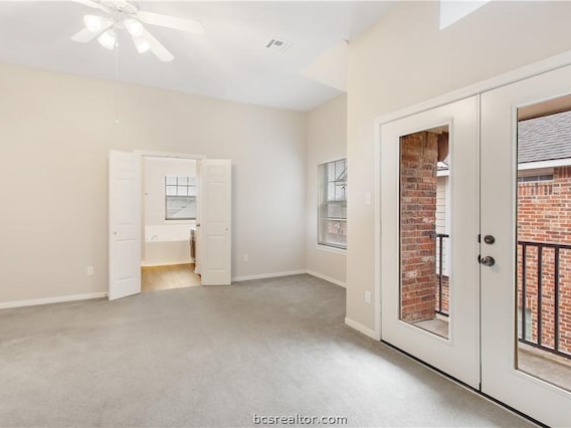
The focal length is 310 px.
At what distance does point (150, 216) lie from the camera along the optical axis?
7687 mm

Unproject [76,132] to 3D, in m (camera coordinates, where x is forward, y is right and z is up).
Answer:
(4.39, -2.89, 1.14)

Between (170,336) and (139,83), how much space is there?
3705 millimetres

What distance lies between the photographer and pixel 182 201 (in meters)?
8.03

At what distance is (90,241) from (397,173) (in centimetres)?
425

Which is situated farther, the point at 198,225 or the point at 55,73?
the point at 198,225

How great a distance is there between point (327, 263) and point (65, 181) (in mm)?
4105

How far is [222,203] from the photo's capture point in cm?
517

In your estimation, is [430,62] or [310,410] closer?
[310,410]

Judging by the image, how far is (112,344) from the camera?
9.60 ft

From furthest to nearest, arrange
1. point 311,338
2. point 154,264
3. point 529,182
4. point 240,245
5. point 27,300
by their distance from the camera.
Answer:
point 154,264 > point 240,245 > point 27,300 > point 311,338 > point 529,182

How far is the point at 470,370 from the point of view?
2.03 metres

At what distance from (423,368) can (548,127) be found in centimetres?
187

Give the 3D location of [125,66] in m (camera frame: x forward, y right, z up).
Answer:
(4.12, -2.10, 1.94)

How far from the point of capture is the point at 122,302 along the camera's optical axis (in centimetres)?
422

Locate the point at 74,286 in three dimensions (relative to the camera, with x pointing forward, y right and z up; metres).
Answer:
(4.41, -2.93, -1.02)

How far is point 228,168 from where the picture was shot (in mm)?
5172

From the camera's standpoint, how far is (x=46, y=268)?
4268 millimetres

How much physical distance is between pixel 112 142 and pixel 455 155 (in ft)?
14.9

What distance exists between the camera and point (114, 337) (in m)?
3.09

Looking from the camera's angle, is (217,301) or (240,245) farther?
(240,245)

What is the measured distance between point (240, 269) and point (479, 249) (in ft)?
13.5

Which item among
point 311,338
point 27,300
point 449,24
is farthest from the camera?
point 27,300
